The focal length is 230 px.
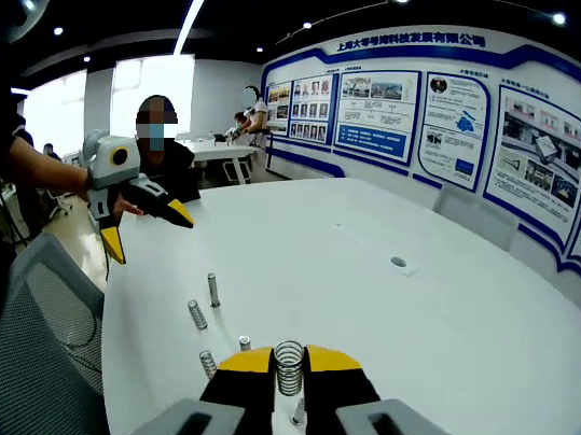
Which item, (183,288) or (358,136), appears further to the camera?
(358,136)

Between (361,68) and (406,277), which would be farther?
(361,68)

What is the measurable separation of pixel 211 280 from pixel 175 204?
0.118 m

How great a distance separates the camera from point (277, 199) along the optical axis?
79.8 cm

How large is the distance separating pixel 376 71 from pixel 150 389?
9.752 ft

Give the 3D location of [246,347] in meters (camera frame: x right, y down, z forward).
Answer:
(-0.046, 0.133, 0.204)

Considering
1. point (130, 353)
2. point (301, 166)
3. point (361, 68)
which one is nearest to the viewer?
point (130, 353)

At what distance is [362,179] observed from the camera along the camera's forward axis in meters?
2.678

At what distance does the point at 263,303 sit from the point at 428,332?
276mm

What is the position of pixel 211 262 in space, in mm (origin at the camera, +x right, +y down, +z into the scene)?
(-155, 86, 424)

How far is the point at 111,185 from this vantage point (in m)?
0.239

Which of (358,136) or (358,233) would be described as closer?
(358,233)

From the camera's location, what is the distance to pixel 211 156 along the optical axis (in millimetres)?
2146

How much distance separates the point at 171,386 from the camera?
180 millimetres

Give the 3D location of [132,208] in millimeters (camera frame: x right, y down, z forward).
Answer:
(-270, -23, 322)

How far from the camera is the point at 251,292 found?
0.357 metres

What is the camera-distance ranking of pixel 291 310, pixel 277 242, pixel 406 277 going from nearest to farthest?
pixel 291 310, pixel 406 277, pixel 277 242

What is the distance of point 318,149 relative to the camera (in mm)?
3293

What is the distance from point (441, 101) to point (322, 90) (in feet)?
5.947

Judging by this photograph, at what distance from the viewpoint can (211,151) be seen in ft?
6.985

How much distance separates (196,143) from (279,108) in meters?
1.838

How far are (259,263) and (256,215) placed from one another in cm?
23.7

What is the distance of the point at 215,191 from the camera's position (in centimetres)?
84.8
